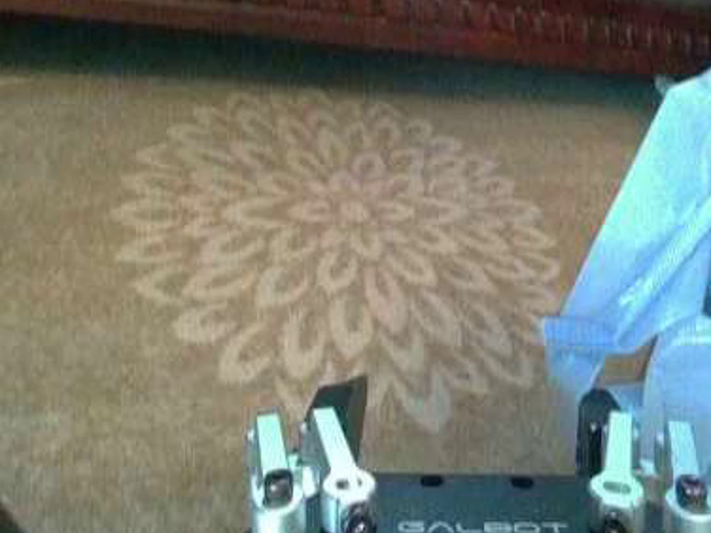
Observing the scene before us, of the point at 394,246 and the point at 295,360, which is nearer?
the point at 295,360

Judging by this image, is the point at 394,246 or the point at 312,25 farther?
the point at 312,25

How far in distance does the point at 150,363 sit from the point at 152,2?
1.022ft

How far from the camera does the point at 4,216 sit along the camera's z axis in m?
0.55

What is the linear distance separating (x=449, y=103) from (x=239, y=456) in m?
0.54

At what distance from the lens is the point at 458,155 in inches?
29.72

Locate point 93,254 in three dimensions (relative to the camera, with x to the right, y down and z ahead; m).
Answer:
(-0.211, -0.009, 0.532)

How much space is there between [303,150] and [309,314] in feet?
0.71

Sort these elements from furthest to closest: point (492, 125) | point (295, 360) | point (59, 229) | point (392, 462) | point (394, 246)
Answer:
point (492, 125)
point (394, 246)
point (59, 229)
point (295, 360)
point (392, 462)

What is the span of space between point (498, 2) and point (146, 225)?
0.46 meters

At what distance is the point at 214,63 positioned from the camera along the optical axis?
30.93 inches

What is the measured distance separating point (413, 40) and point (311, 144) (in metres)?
0.16

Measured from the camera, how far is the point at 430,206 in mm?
664

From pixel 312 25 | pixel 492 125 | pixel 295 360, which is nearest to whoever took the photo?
pixel 295 360

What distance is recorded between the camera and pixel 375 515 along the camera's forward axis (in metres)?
0.13

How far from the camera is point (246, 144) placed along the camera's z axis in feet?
2.24

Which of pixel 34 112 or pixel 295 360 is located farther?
pixel 34 112

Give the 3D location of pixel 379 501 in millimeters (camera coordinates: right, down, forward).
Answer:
(6, 37, 134)

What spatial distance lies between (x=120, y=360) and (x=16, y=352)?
0.07 m

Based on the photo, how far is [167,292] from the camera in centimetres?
51.6

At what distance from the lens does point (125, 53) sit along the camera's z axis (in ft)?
2.50

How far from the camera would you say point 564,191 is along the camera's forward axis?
0.74m

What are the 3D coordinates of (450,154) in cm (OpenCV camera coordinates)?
(12.0, -10.5, 75.2)
